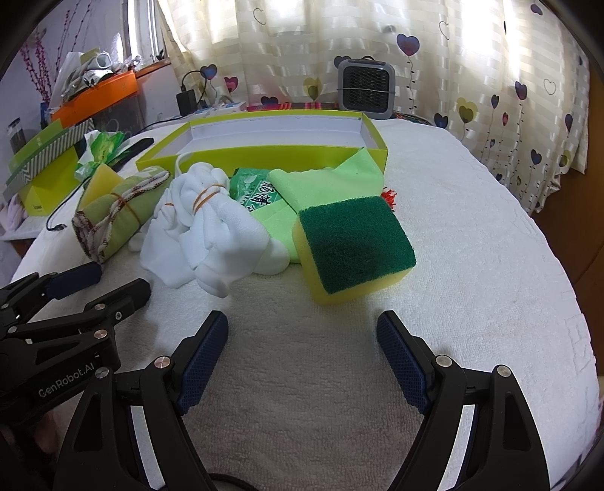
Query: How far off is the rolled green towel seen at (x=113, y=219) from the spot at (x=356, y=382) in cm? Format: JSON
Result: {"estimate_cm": 20.7}
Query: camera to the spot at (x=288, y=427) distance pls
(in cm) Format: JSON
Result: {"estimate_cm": 8.3}
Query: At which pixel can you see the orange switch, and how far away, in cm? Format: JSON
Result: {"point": null, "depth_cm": null}
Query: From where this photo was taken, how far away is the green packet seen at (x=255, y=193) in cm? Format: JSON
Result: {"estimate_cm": 16.8}
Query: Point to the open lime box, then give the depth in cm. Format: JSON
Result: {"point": [264, 140], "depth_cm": 28.6}
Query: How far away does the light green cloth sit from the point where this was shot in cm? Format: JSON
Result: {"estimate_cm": 16.6}
